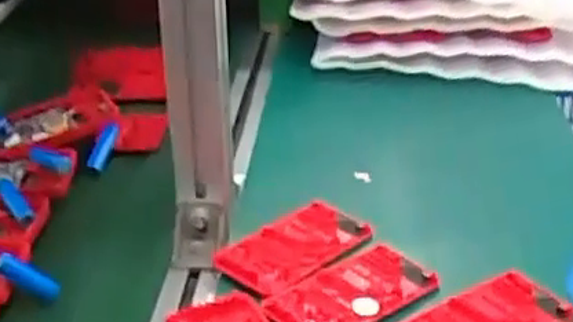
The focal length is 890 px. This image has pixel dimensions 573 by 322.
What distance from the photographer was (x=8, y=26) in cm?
107.7

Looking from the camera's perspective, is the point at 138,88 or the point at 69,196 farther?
the point at 138,88

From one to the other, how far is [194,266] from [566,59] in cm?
50.6

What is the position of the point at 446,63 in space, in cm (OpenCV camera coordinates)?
(17.2, -10.4, 94.8)

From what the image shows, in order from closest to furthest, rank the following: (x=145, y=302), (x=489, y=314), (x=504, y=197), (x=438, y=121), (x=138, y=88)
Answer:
(x=489, y=314) < (x=145, y=302) < (x=138, y=88) < (x=438, y=121) < (x=504, y=197)

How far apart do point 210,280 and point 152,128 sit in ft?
0.721

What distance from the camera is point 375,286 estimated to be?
24.94 inches

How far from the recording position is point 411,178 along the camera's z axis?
1107mm

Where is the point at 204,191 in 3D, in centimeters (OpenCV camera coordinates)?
(-6.1, 2.3, 66.9)

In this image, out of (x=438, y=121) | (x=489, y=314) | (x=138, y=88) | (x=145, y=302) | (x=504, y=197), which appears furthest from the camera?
(x=504, y=197)

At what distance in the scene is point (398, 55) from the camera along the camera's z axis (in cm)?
94.9

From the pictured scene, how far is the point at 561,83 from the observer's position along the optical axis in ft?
3.141

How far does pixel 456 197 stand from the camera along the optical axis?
3.746 feet

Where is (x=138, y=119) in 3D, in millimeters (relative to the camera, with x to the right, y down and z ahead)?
(-140, -40, 839)

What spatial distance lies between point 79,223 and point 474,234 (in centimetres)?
65.2

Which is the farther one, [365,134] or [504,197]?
[504,197]

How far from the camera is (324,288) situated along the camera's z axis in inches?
24.65

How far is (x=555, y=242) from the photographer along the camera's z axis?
1.235 meters

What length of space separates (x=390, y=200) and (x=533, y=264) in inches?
10.30

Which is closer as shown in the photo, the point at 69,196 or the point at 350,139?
the point at 69,196

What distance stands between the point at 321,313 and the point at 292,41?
444 mm

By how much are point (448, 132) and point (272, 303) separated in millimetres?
494

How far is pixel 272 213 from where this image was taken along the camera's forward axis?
1.165m
